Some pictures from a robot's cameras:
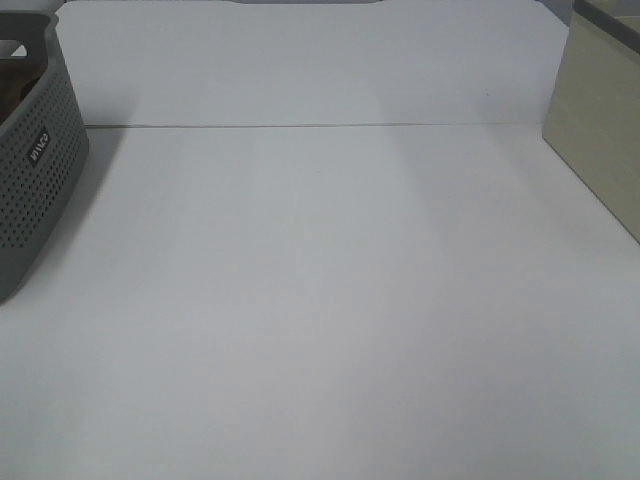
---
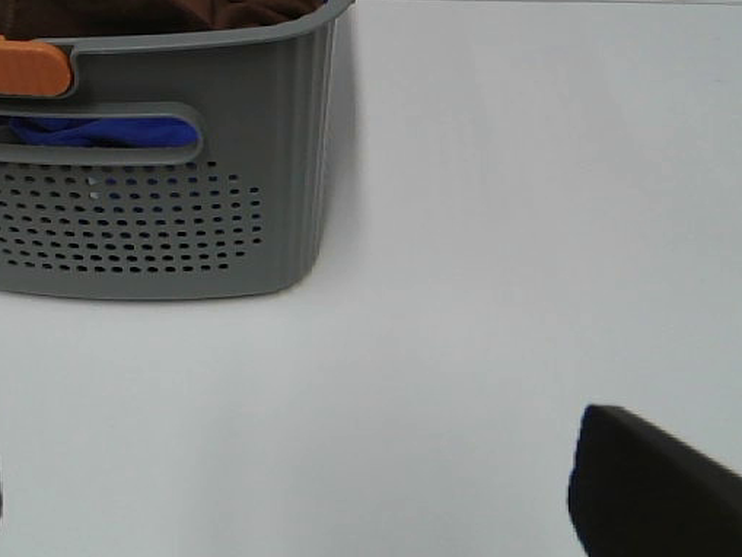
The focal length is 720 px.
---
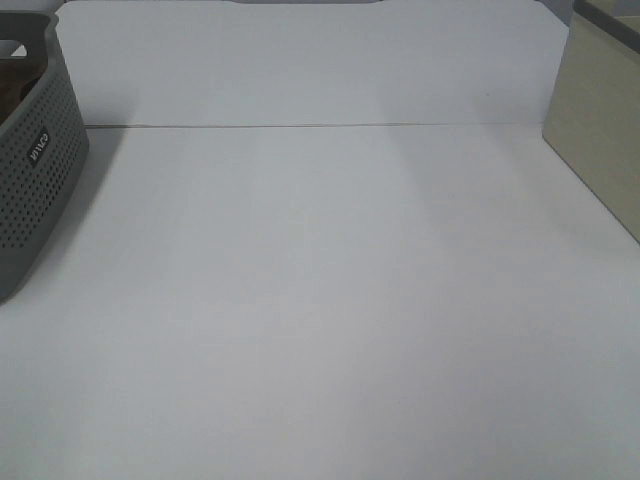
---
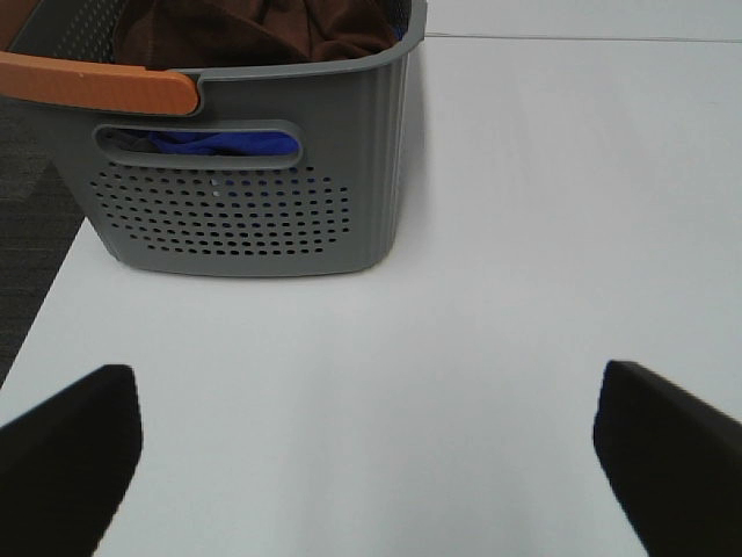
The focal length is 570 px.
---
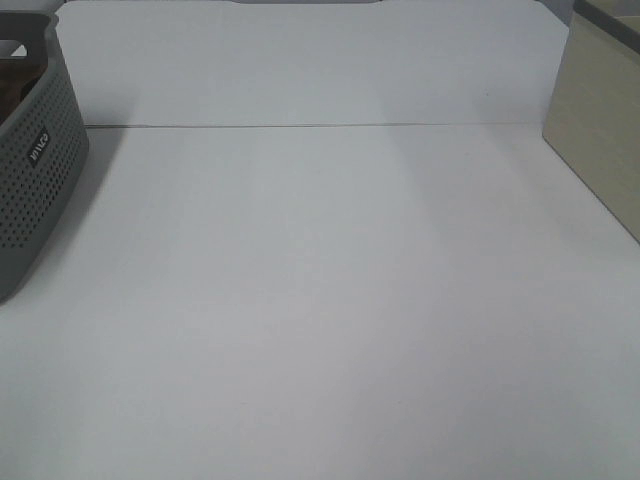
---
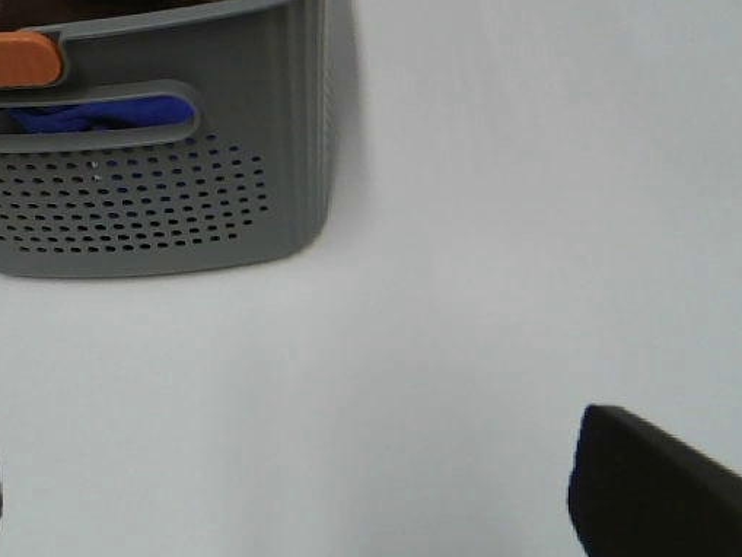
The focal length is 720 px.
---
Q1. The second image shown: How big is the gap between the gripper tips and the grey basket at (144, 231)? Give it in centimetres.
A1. Roughly 29.1 cm

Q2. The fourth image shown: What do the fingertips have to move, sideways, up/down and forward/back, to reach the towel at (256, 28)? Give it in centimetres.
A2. 8.0 cm left / 7.7 cm up / 37.1 cm forward

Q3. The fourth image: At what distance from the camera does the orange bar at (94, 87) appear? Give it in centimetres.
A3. Roughly 30.3 cm

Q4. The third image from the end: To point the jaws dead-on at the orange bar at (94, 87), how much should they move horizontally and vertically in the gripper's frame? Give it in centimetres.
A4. 14.1 cm left / 4.6 cm up

